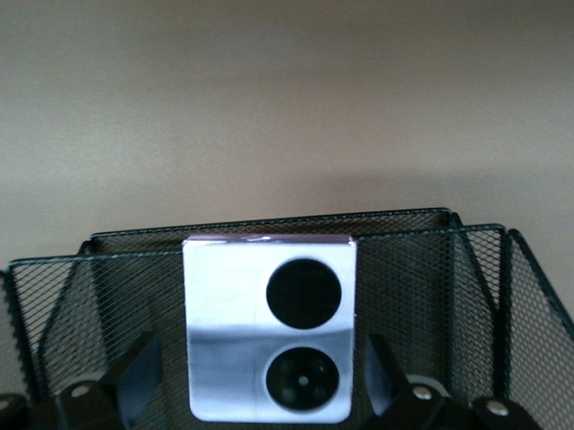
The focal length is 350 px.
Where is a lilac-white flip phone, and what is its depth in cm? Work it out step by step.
Position in the image: (269, 327)
Opposite edges: (186, 329), (354, 329)
Span in the image = 354 - 186 = 168 px
Actual span: about 7.1 cm
Distance = focal length * actual span / span in the image = 350 * 7.1 / 168 = 14.8 cm
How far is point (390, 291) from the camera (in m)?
0.239
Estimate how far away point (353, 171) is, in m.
0.229
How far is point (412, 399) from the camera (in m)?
0.102
